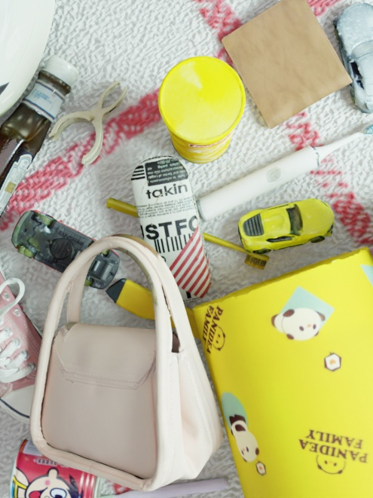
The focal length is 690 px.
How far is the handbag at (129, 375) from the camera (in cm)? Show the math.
Edges: (124, 236), (124, 486)
True size across the view: about 24.7 cm
Apparent size = 486 - 236 = 250 px
Distance from the camera = focal length * true size / apparent size = 690 * 24.7 / 250 = 68.2 cm
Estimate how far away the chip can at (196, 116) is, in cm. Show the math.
Edges: (201, 56), (201, 163)
True size across the view: about 10.3 cm
Apparent size = 163 - 56 = 107 px
Distance from the camera = focal length * true size / apparent size = 690 * 10.3 / 107 = 66.4 cm
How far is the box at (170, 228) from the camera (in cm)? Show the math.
Edges: (155, 156), (189, 300)
True size across the view: about 15.7 cm
Apparent size = sqrt((189 - 155)^2 + (300 - 156)^2) = 148 px
Distance from the camera = focal length * true size / apparent size = 690 * 15.7 / 148 = 73.2 cm
